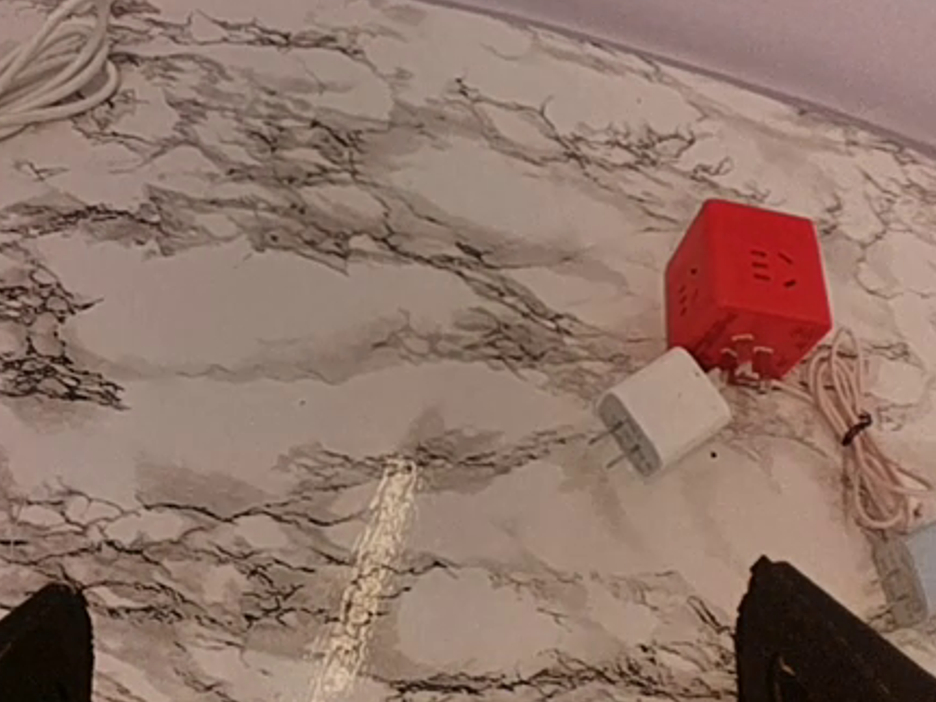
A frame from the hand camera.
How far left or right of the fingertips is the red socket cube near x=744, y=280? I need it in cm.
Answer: Looks like 14.5 centimeters to the right.
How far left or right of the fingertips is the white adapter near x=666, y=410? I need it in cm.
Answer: Looks like 11.0 centimeters to the right.
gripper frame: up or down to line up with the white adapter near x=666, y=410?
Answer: It's down.
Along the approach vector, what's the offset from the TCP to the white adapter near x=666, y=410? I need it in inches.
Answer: About 6.8 inches.
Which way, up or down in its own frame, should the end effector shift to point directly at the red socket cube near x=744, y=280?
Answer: Move the gripper down.
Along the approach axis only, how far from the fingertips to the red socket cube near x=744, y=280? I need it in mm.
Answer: Approx. 197 millimeters.
